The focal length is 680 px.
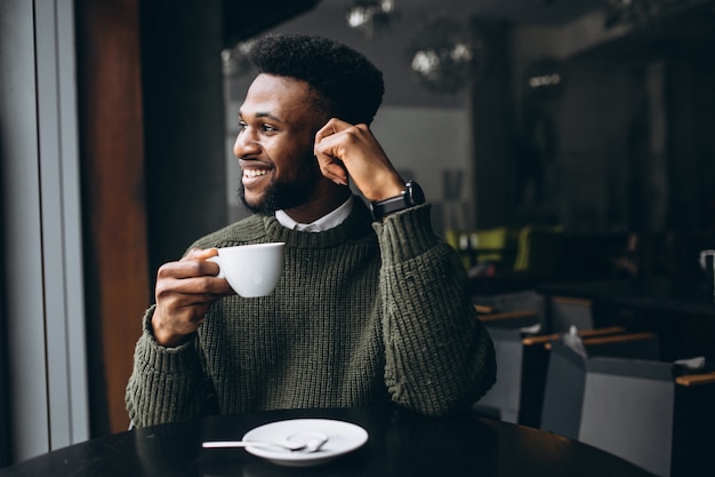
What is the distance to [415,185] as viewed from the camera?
113cm

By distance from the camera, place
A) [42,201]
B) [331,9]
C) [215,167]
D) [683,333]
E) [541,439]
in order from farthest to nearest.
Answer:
1. [331,9]
2. [683,333]
3. [215,167]
4. [42,201]
5. [541,439]

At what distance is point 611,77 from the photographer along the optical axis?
8945 millimetres

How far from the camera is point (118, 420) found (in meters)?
1.91

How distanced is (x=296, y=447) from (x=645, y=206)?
918 cm

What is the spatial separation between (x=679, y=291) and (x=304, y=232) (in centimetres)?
168

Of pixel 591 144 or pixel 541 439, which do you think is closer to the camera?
pixel 541 439

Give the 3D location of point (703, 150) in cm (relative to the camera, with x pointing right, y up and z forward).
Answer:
(458, 117, 902)

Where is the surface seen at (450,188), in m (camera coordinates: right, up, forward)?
(1.14, 0.61, 8.33)

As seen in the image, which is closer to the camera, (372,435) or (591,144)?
(372,435)

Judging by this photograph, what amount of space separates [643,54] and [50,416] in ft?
28.3

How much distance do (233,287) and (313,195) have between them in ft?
1.42

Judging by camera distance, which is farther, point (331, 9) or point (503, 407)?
point (331, 9)

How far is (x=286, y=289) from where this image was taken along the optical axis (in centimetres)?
124

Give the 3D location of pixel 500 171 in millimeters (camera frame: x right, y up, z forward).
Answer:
(1782, 838, 8469)

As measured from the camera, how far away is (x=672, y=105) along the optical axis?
898cm

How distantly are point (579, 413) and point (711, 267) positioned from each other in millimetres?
958

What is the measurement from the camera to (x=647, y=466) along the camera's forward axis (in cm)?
159

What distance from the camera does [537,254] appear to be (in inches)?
245

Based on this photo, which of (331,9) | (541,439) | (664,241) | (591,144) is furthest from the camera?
(591,144)

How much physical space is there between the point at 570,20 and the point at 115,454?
28.2 ft

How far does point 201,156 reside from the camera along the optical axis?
7.19ft

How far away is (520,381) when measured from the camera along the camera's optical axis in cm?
200
